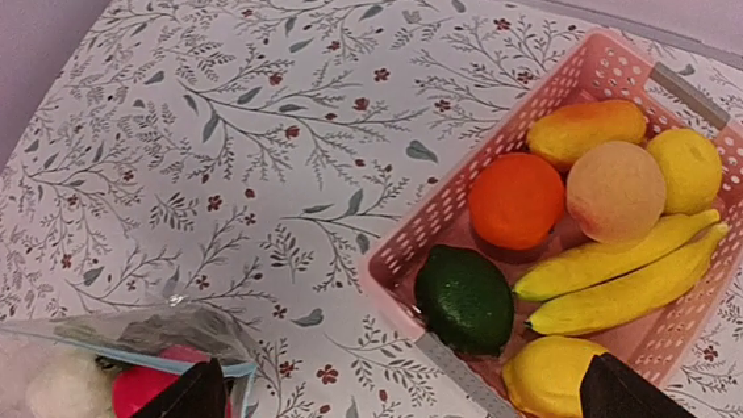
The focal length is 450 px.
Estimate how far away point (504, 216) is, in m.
0.308
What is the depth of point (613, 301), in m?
0.295
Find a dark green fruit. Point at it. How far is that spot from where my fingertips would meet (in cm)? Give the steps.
Where the fingertips would meet: at (403, 387), depth ≈ 9.3 cm
Dark green fruit: at (464, 297), depth ≈ 29.1 cm
Forward = object depth − fingertip depth = 29.1 − 9.3 = 19.8 cm
Right of the fingertips ≈ 4.4 cm
Down from the fingertips ≈ 4.2 cm
Distance = √(forward² + right² + down²) = √(19.8² + 4.4² + 4.2²) = 20.7 cm
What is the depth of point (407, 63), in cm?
46.1
